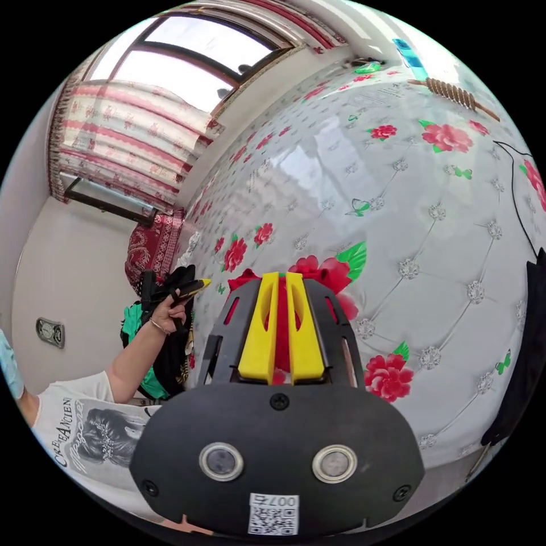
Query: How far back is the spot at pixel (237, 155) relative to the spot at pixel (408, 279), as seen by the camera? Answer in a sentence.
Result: That's about 1130 mm.
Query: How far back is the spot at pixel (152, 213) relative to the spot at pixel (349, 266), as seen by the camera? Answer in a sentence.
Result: That's about 1708 mm.
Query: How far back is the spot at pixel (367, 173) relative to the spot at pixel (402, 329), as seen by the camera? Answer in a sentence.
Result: That's about 124 mm.
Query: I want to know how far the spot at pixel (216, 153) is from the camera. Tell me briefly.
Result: About 1705 mm from the camera.
